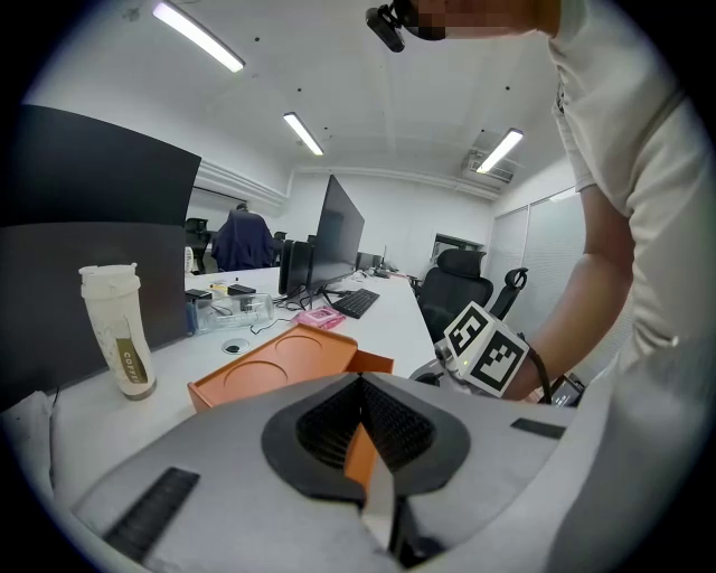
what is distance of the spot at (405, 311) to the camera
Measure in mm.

868 mm

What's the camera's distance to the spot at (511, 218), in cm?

235 cm

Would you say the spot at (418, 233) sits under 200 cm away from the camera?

nope

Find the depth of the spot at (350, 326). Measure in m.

0.59 m

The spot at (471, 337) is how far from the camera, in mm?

160 mm

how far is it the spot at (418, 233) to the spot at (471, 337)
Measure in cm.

393 cm

